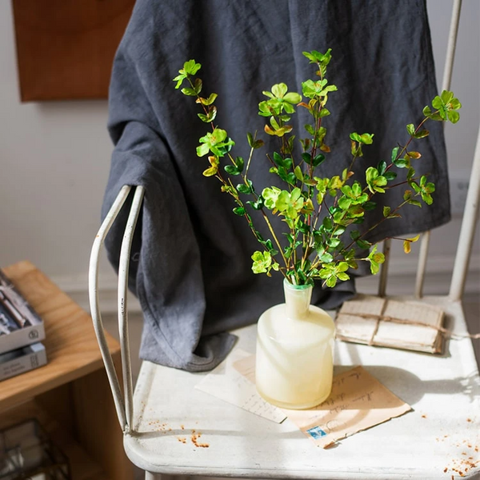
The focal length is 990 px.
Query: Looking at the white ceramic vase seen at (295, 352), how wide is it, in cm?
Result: 7.8 cm
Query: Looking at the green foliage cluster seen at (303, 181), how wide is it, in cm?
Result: 28.0 cm
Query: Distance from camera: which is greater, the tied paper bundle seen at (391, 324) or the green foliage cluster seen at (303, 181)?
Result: the tied paper bundle
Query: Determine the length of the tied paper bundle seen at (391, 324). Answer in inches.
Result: 5.0 in
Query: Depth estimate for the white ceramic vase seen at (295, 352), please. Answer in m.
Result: 1.011 m
